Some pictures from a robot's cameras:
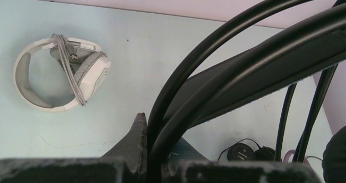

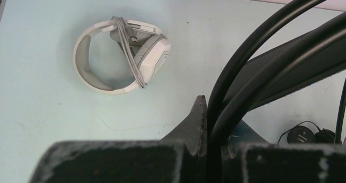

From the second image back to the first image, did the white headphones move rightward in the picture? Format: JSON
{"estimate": "no"}
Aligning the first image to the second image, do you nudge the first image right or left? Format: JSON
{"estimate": "right"}
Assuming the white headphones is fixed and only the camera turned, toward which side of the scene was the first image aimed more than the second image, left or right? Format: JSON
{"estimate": "right"}
